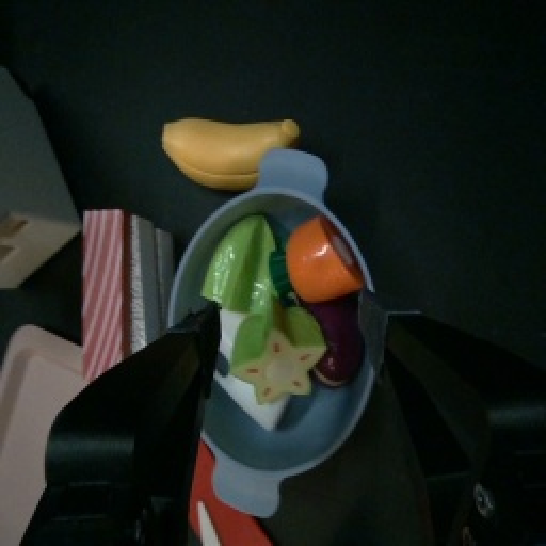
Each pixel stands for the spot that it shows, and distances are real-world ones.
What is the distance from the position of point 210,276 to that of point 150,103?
0.132 m

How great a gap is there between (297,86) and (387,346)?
0.166m

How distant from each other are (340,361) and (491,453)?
10.7 centimetres

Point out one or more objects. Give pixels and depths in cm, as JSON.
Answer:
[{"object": "banana", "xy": [231, 148], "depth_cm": 21.0}, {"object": "striped box", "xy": [120, 288], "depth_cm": 18.7}]

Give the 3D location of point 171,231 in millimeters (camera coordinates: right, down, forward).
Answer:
(-77, -22, 249)

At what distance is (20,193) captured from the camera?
214 mm

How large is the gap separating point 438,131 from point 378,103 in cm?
4.0

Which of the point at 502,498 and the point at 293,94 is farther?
the point at 293,94

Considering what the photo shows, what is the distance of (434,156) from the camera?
21.4cm

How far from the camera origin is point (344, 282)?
6.48 inches

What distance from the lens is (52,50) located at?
282mm

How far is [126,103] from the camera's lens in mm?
264

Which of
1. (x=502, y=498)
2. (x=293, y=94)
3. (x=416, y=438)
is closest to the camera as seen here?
(x=502, y=498)

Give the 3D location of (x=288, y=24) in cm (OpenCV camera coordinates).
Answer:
(1.0, -13.3, 23.9)

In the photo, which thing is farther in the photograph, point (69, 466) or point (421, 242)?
point (421, 242)

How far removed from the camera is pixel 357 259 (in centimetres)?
16.9

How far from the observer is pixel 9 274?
0.251m

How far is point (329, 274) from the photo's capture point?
0.543ft
